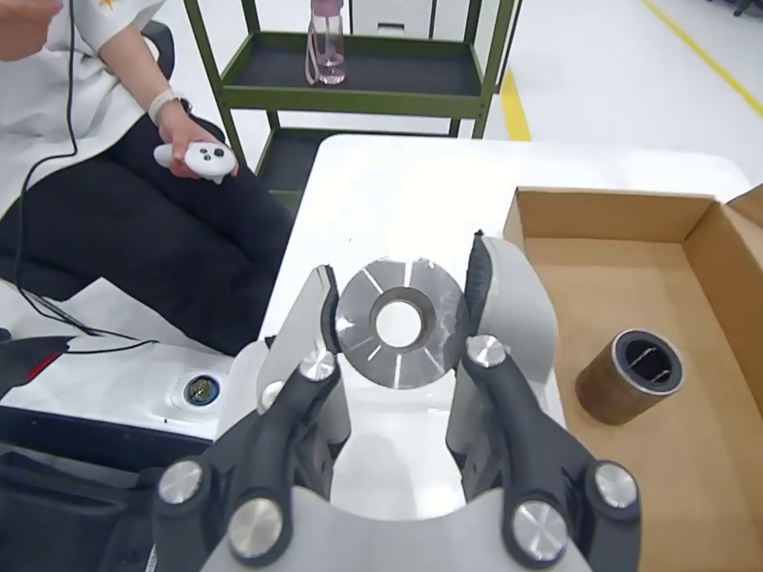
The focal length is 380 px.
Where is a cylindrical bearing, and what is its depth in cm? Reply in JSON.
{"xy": [619, 383], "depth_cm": 26.1}
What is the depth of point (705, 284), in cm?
37.7
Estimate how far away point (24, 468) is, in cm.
51.3
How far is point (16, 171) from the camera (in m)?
0.486
